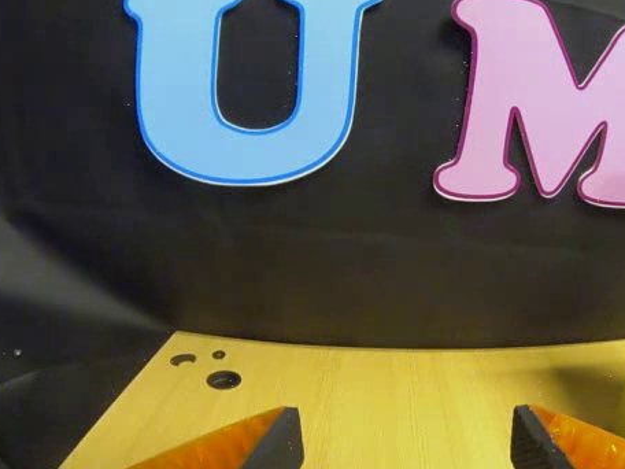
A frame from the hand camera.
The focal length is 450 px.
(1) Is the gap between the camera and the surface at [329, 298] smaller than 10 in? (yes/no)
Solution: No.
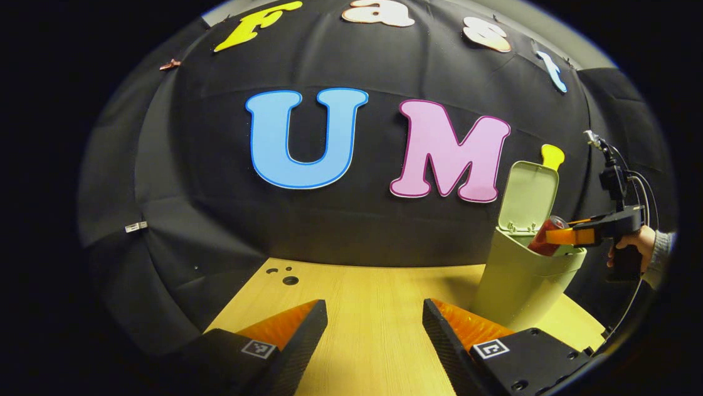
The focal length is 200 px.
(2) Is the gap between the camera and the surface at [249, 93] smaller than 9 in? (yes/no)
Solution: No.
